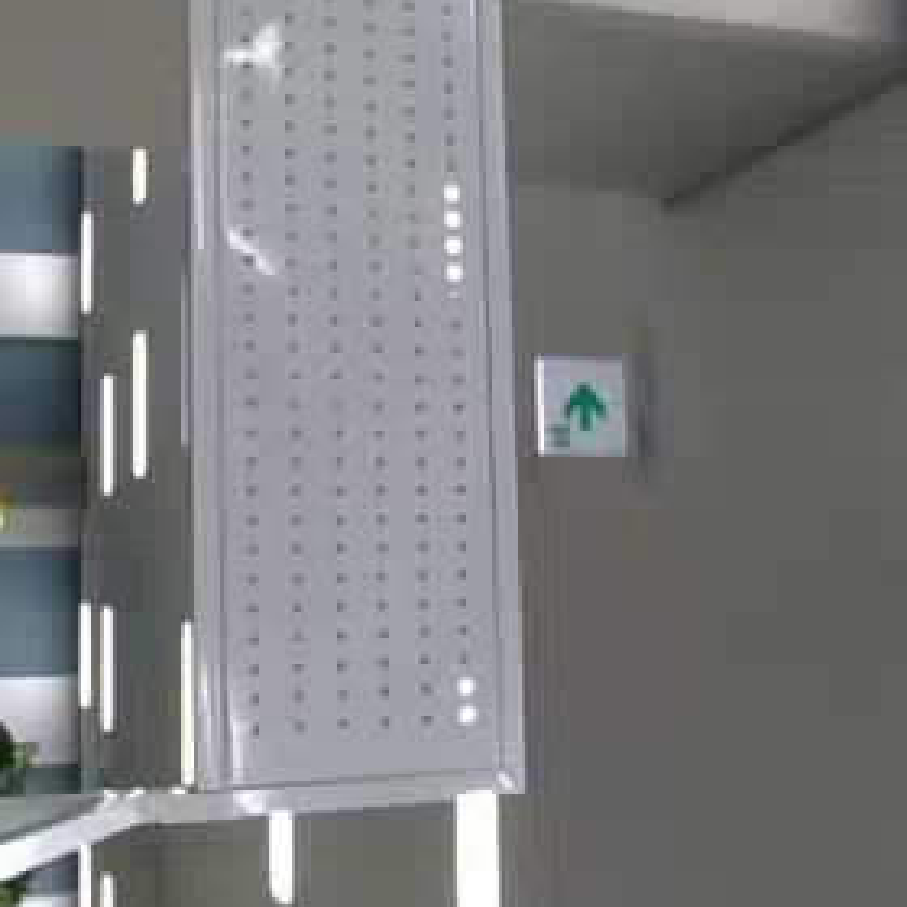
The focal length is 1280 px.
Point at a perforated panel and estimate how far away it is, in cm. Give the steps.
Position in the image: (361, 264)
Edges: (192, 238), (506, 232)
Size in pixels = sqrt((506 - 192)^2 + (238 - 232)^2) = 314 px
Physical size ≈ 18.9 cm
Distance = focal length * physical size / size in pixels = 1280 * 18.9 / 314 = 77.0 cm
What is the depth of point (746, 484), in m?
2.51
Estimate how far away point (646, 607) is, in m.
2.87
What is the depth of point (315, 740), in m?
0.70
